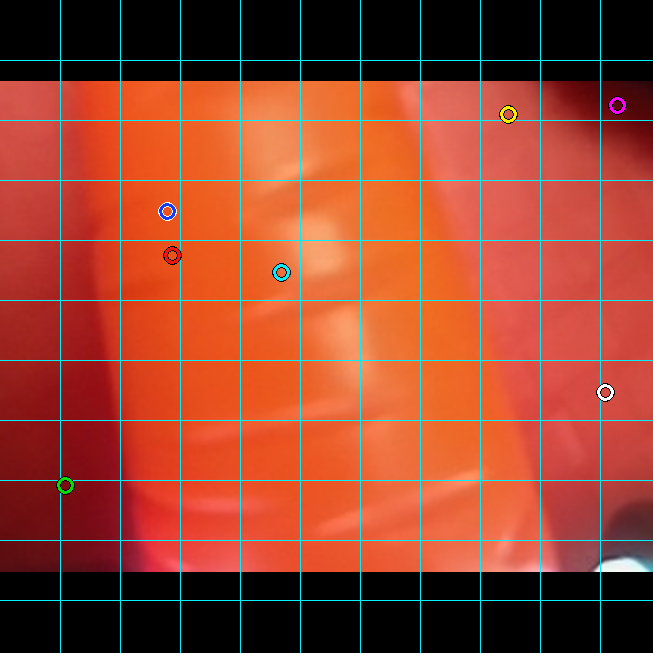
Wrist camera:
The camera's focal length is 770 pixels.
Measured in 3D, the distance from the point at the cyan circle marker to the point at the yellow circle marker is 0.04 meters.
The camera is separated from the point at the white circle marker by 0.08 meters.
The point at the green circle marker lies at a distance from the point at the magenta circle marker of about 0.06 meters.
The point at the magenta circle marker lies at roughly 0.07 meters from the camera.
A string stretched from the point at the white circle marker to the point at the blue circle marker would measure 0.05 meters.
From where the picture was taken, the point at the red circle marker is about 0.05 meters away.
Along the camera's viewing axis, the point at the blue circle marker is 0.05 meters out.
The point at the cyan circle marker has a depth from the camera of 0.05 meters.
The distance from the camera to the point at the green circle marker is 0.07 meters.
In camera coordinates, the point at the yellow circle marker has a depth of 0.07 meters.
